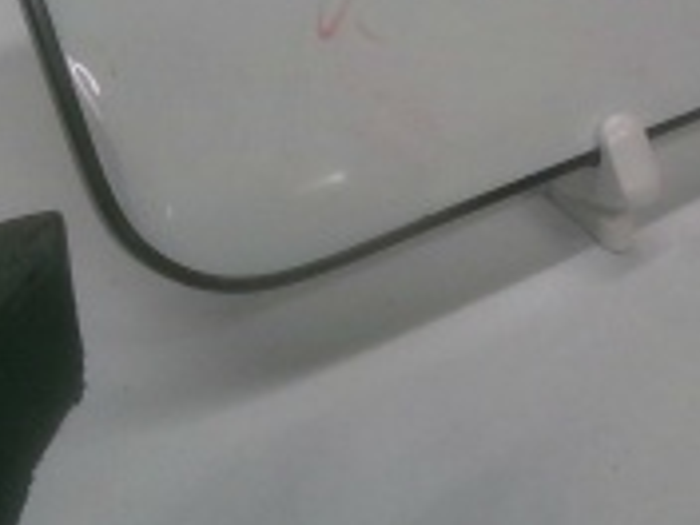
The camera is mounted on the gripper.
**Question:** Now find how far point [427, 479] is from point [312, 169].
a. 68 millimeters
b. 102 millimeters
c. 154 millimeters
d. 232 millimeters
**Answer:** a. 68 millimeters

**Question:** From where the camera stands, is point [312, 169] or point [141, 288] closer?
a. point [312, 169]
b. point [141, 288]
**Answer:** a. point [312, 169]

**Question:** At what distance from the camera does point [173, 248] appear?
a. 74 millimeters
b. 48 millimeters
c. 112 millimeters
d. 171 millimeters
**Answer:** d. 171 millimeters

**Question:** distance from camera to point [220, 180]?
a. 121 millimeters
b. 84 millimeters
c. 250 millimeters
d. 174 millimeters
**Answer:** d. 174 millimeters

**Question:** Does point [550, 113] or point [634, 523] sit farther from the camera?
a. point [634, 523]
b. point [550, 113]
**Answer:** b. point [550, 113]

**Question:** Depth of point [427, 479] from the viewer?
a. 180 millimeters
b. 97 millimeters
c. 52 millimeters
d. 334 millimeters
**Answer:** a. 180 millimeters

